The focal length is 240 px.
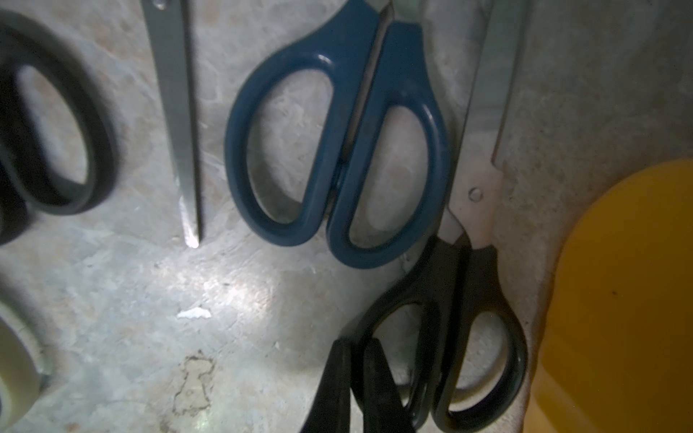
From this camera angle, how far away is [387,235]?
9.3 centimetres

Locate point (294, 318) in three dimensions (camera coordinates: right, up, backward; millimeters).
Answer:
(-23, -39, -96)

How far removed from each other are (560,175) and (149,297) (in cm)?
16.0

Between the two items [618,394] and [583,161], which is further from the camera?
[583,161]

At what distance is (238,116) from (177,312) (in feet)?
0.23

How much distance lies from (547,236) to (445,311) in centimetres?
5.1

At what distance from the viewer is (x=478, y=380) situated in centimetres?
10.8

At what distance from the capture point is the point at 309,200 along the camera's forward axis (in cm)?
7.7

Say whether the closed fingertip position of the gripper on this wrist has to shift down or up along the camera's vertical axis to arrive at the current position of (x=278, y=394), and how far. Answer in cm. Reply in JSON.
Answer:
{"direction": "down", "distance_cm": 2.1}

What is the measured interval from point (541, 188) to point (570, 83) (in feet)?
0.12

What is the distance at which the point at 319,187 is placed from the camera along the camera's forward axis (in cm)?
7.6

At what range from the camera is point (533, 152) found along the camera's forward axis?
9.2 cm

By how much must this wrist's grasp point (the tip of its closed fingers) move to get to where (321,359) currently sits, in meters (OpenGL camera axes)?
(-0.014, -0.006, -0.006)

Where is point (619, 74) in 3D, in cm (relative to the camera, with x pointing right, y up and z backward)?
(10.0, 4.9, -9.1)

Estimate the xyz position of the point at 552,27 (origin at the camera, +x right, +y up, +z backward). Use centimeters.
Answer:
(6.9, 6.0, -8.4)

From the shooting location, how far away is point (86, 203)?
0.08 metres

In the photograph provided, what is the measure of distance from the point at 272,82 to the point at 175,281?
0.240ft

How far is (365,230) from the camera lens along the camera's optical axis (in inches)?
3.60

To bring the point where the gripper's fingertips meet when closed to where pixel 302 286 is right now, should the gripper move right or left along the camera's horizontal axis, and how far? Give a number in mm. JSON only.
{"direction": "left", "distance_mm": 20}

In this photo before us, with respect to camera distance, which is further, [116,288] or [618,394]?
[116,288]

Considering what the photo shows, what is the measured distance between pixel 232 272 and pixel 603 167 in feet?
0.48

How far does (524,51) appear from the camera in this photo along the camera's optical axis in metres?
0.08

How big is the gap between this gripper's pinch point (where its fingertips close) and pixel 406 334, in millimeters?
23

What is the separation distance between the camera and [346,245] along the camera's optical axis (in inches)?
3.25
